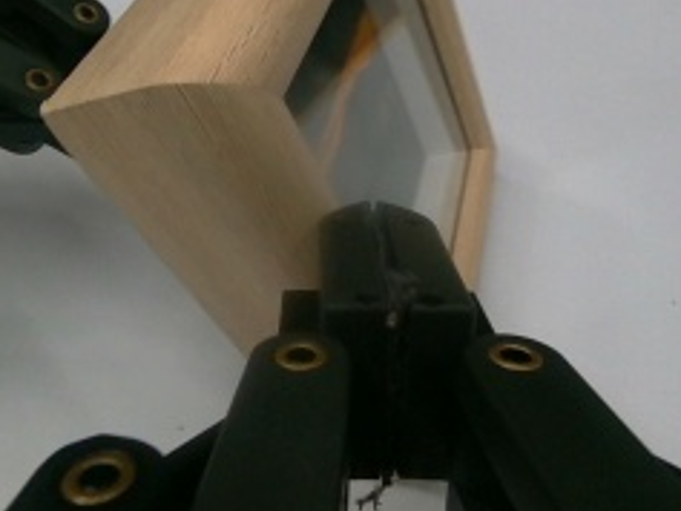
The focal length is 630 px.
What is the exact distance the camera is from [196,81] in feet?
0.271

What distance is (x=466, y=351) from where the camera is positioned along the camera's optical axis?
2.97 inches

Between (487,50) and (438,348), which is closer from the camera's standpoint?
(438,348)

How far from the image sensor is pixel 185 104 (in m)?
0.080

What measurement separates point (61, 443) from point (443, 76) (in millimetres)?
159

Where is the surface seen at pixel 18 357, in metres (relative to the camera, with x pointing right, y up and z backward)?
(-0.098, -0.031, -0.186)

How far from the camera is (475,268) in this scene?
0.197 metres

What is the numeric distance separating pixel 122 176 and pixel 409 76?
11.3cm

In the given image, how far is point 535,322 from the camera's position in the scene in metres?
0.195

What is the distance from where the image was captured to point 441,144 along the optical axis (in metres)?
0.204

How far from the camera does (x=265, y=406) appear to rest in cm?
6.4

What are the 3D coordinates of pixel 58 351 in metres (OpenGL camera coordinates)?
(-0.086, -0.029, -0.188)

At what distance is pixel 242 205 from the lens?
88 millimetres

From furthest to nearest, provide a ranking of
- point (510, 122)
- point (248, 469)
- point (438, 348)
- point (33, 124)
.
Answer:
point (510, 122), point (33, 124), point (438, 348), point (248, 469)

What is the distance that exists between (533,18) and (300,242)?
0.251 m

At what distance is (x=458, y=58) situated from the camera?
7.82 inches

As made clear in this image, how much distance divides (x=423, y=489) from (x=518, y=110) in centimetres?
16.0

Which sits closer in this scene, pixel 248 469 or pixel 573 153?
pixel 248 469

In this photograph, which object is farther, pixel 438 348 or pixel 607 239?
pixel 607 239

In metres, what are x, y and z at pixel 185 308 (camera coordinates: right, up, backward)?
(-0.049, -0.017, -0.198)

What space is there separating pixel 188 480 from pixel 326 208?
47 mm

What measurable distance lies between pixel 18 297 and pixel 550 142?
0.201 metres

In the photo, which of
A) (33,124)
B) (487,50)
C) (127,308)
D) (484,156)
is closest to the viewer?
(33,124)
